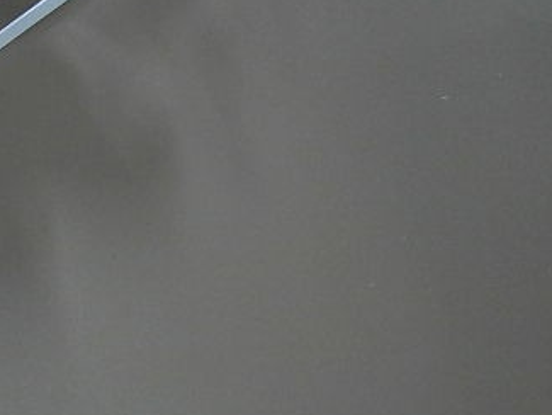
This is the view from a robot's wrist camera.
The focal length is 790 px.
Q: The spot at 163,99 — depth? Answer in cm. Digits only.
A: 43.6
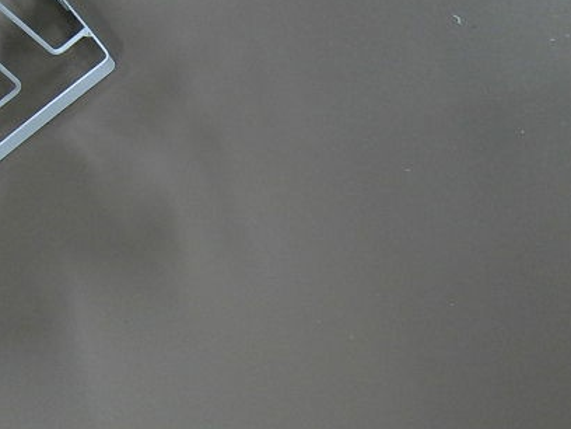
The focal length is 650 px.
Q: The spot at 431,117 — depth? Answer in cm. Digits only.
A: 41.7
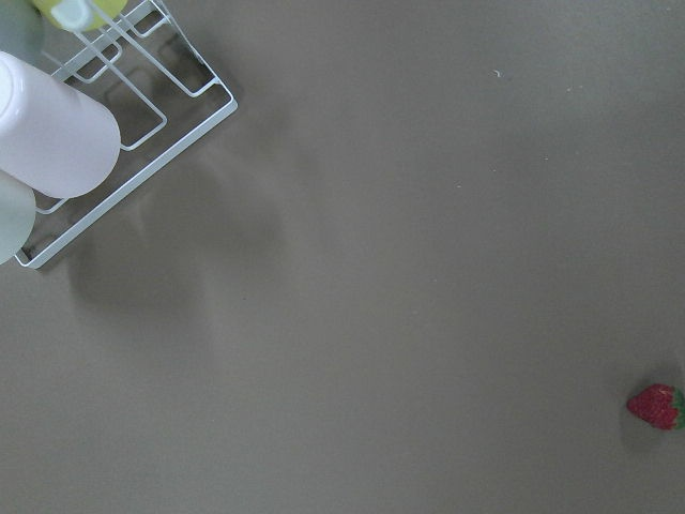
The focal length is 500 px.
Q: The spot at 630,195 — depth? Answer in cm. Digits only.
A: 39.6
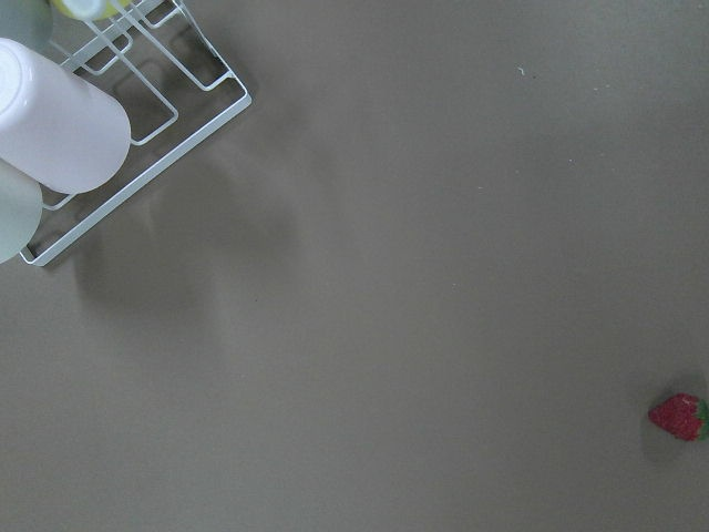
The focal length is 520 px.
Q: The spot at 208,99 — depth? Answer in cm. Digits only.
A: 43.4
